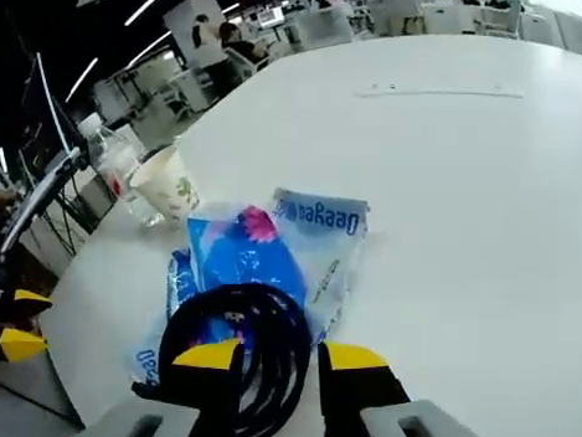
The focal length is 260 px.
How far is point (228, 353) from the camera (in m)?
0.09
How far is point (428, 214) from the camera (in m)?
0.19
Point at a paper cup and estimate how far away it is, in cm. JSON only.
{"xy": [163, 180], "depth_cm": 26.0}
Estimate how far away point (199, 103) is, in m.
3.68
